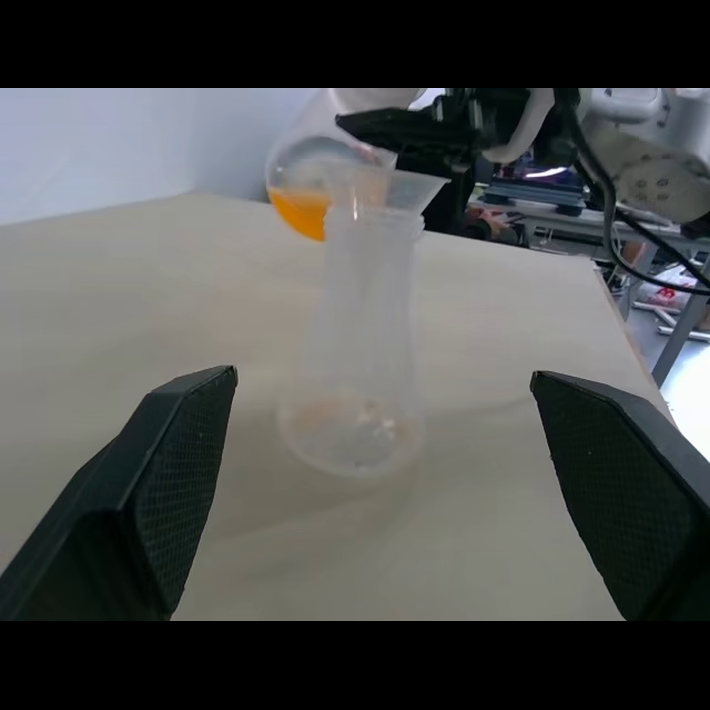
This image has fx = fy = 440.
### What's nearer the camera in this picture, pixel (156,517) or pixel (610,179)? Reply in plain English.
Of pixel (610,179) and pixel (156,517), the one nearer the lens is pixel (156,517).

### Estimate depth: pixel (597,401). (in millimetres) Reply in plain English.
Seen from the camera, pixel (597,401) lies at a depth of 76 mm.

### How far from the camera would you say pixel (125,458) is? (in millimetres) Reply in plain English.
From the viewpoint of this photo, pixel (125,458) is 61 mm away.

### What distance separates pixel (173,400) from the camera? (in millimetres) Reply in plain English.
In camera coordinates, pixel (173,400) has a depth of 73 mm.

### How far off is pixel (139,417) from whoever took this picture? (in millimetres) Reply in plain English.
The distance between the lens and pixel (139,417) is 69 mm.

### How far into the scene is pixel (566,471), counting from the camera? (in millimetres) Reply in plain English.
The depth of pixel (566,471) is 87 mm.

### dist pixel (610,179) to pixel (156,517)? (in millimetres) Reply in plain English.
From pixel (610,179) to pixel (156,517) it is 286 mm.

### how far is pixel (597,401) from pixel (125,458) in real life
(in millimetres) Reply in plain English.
In the real scene, pixel (125,458) and pixel (597,401) are separated by 77 mm, point to point.

